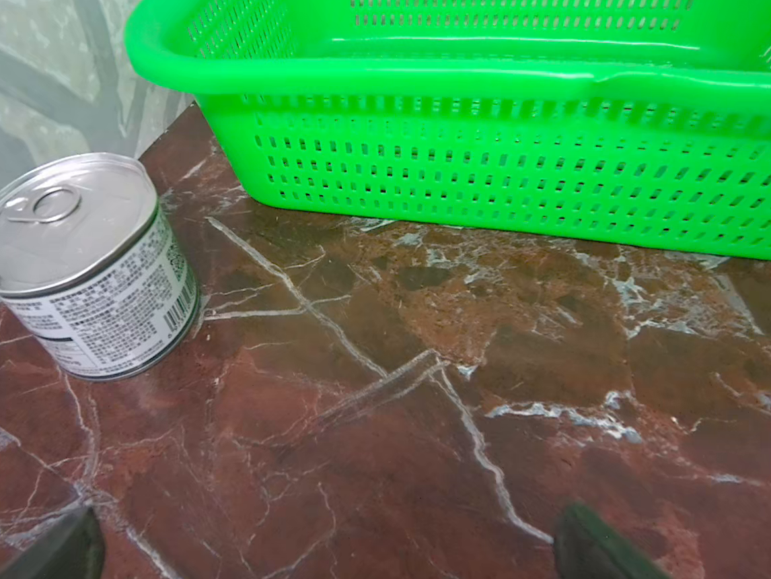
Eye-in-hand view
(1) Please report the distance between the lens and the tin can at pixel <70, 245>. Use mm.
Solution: Roughly 174 mm.
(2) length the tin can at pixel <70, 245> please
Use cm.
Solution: Roughly 9.7 cm at its longest.
